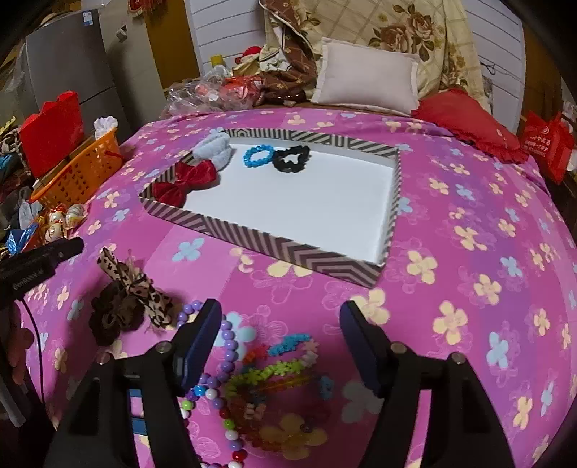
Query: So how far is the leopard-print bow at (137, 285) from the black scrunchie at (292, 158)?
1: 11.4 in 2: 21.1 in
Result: 1: 11.4 in
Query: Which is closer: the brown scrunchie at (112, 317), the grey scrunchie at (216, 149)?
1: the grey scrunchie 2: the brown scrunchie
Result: 2: the brown scrunchie
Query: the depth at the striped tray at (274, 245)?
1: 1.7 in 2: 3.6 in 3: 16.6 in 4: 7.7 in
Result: 4: 7.7 in
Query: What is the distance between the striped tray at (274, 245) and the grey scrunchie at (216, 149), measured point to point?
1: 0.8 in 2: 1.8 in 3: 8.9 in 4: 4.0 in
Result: 3: 8.9 in
